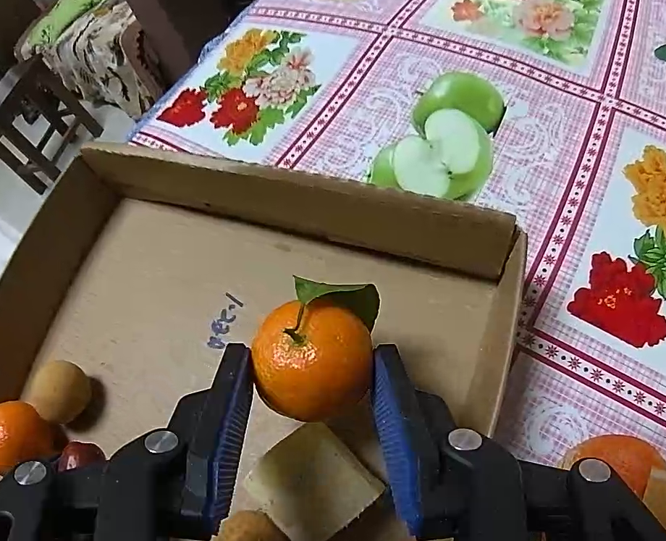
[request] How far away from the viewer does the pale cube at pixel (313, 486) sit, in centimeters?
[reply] 11.3 centimeters.
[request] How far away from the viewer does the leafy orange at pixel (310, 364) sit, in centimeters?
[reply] 11.0 centimeters.
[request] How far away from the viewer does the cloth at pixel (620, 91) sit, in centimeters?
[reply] 16.8 centimeters.
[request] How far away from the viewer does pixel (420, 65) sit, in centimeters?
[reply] 20.6 centimeters.
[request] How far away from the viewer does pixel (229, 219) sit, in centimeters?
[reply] 19.1 centimeters.
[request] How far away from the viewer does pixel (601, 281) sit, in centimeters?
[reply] 14.2 centimeters.
